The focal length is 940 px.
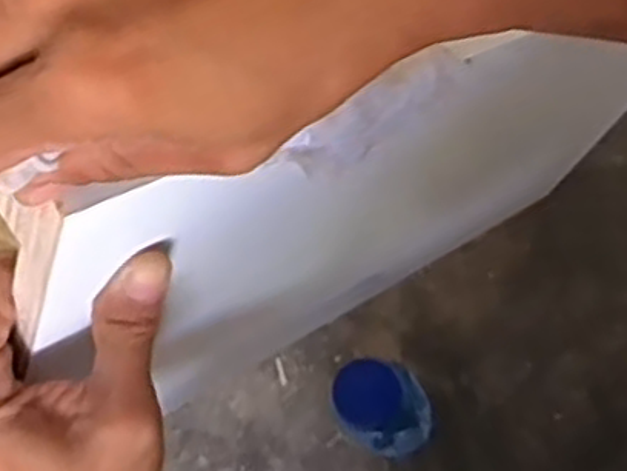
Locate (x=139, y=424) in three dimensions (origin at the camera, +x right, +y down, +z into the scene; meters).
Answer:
(-0.062, 0.068, 0.351)

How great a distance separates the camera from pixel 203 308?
1.729 feet

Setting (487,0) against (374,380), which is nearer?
(487,0)

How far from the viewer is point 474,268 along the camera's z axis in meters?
0.779

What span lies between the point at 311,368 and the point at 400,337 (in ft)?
0.257

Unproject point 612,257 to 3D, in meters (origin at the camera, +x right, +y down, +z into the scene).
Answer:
(0.251, 0.019, 0.763)

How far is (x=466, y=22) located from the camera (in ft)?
0.781

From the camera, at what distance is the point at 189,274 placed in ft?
1.685

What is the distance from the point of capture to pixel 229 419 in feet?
2.587

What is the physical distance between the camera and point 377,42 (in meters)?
0.235

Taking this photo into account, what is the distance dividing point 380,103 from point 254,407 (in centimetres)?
47.4

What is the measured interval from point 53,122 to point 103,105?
0.047 feet

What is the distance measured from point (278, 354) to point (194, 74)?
0.591 m

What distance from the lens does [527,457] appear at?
2.399 feet

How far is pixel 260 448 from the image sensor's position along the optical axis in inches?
30.70

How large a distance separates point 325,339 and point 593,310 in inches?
8.89

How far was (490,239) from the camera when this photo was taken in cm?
78.3

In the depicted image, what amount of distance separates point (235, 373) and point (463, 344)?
189 millimetres

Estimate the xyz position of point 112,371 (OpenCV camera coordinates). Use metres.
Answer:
(-0.071, 0.049, 0.350)
